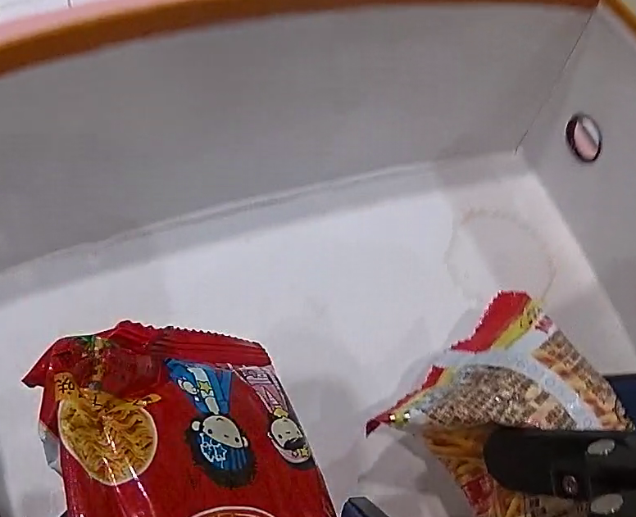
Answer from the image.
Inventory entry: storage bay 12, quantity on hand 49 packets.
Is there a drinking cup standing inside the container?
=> No, there is not.
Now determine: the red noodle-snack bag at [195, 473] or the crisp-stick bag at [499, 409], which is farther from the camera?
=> The crisp-stick bag
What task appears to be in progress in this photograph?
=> Handling packaged snacks in a box
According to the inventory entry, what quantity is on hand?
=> The quantity on hand is 49 packets.
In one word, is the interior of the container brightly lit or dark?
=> Bright
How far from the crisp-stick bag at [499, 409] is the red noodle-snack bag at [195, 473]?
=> 9.3cm
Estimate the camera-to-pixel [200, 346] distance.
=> 14.4cm
